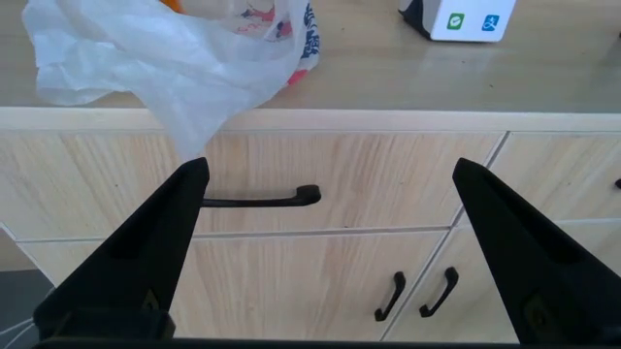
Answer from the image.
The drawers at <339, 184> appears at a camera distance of 31 cm.
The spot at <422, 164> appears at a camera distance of 30 cm.
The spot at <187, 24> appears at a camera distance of 20 cm.
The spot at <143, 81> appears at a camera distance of 19 cm.
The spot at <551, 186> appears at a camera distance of 34 cm.
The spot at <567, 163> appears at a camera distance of 32 cm.
